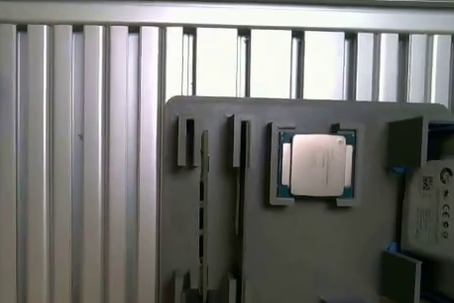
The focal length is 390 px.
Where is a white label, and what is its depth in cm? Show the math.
Location: (444, 224)
Endpoints: (445, 160), (445, 258)
Apparent size = 258 - 160 = 98 px
Physical size: about 6.0 cm
Distance = focal length * physical size / apparent size = 390 * 6.0 / 98 = 23.9 cm
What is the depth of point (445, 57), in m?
0.289
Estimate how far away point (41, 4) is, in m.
0.279
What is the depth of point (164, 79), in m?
0.284
